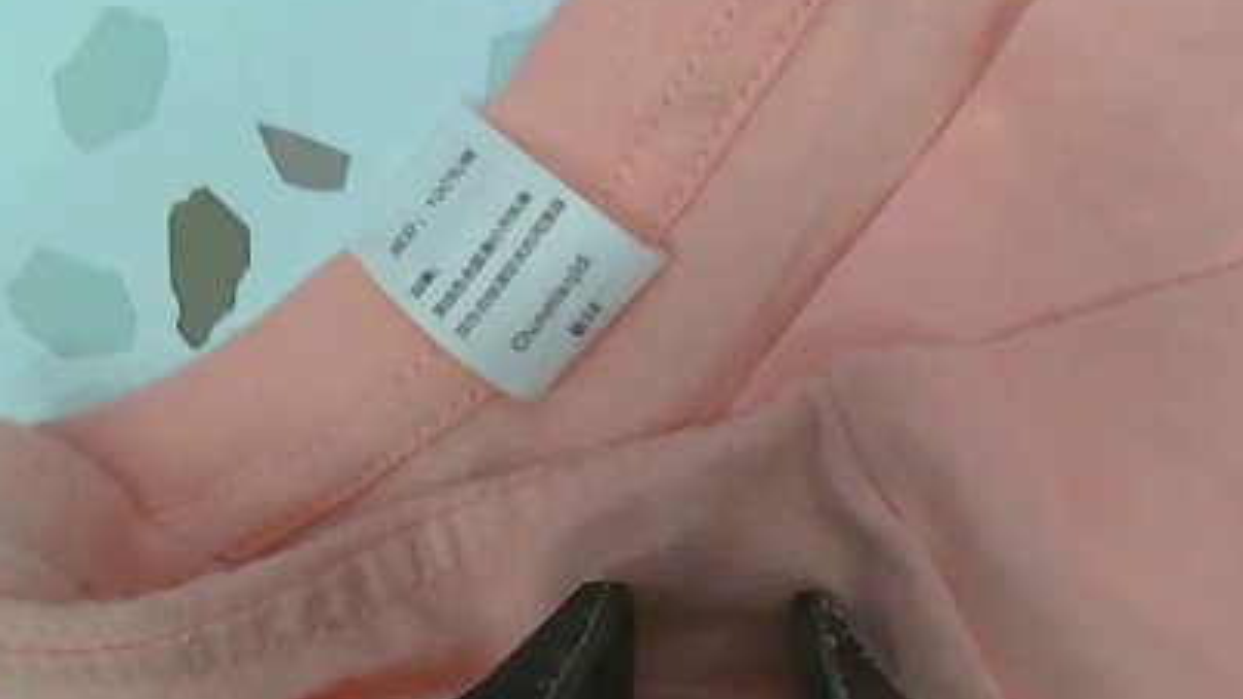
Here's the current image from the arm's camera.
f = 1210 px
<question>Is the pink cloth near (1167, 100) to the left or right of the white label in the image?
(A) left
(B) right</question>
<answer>(B) right</answer>
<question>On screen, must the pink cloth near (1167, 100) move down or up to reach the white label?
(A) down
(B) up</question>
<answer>(A) down</answer>
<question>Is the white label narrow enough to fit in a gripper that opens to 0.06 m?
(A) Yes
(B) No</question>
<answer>(A) Yes</answer>
